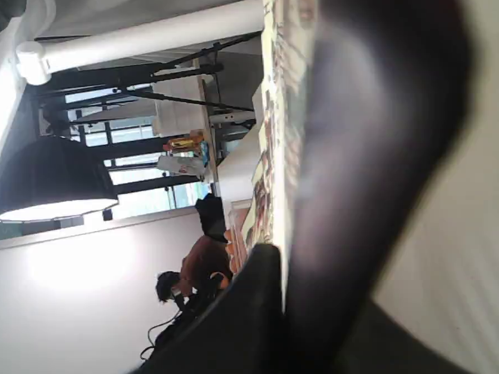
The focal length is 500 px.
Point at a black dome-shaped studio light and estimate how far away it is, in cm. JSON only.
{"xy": [50, 178], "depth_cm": 318.4}
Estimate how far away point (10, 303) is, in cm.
329.5
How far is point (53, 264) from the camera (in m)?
3.418
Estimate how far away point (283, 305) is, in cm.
9.0
